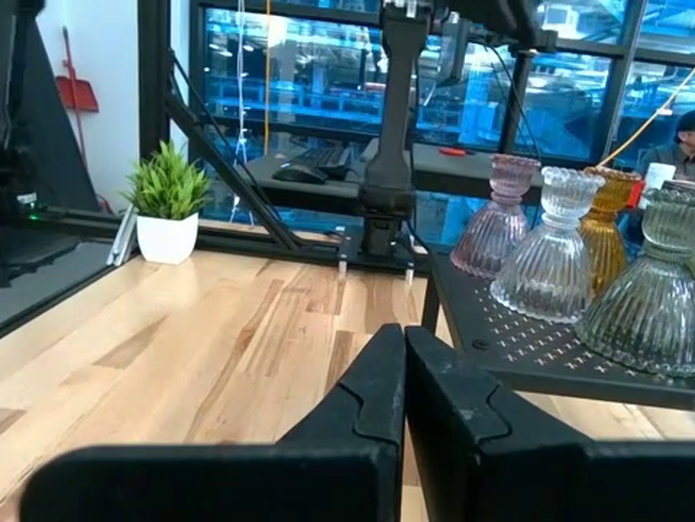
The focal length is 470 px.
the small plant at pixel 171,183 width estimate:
4.1 in
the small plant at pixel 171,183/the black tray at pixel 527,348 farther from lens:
the small plant
